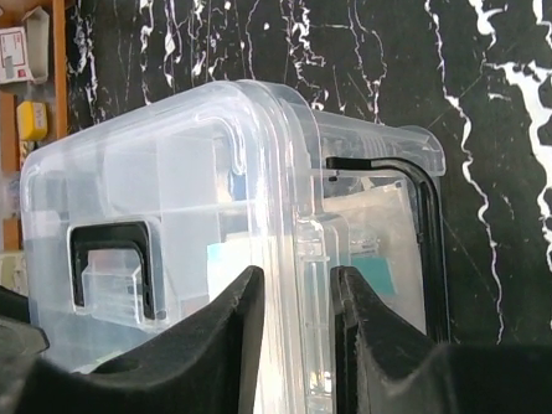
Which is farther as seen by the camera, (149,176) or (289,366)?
(149,176)

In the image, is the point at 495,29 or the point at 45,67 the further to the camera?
the point at 45,67

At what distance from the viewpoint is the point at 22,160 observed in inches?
25.71

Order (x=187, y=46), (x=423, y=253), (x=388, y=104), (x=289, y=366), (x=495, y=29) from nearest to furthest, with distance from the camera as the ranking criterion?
(x=289, y=366), (x=495, y=29), (x=423, y=253), (x=388, y=104), (x=187, y=46)

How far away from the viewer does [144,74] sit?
1.508 feet

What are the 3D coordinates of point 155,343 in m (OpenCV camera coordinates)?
(-0.021, 0.024, 0.087)

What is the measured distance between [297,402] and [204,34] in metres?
0.315

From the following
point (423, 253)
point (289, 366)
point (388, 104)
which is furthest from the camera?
point (388, 104)

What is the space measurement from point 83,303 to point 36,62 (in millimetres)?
431

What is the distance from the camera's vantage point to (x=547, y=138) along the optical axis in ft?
0.685

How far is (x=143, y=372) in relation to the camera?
6.9 cm

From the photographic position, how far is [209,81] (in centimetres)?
38.9

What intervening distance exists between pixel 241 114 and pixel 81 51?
46.2 centimetres

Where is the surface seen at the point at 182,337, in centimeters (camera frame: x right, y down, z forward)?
(-1.6, 2.3, 8.8)

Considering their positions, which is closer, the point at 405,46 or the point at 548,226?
the point at 548,226

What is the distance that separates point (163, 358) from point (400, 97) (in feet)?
0.729

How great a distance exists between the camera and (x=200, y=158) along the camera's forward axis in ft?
0.573

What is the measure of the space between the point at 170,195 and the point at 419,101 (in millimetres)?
144

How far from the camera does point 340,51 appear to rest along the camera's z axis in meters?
0.293

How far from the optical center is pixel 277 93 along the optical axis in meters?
0.166

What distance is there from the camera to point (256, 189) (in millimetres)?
155

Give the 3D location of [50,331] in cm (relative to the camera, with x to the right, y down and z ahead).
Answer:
(-12.8, 7.1, 28.8)

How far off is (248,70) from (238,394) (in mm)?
290
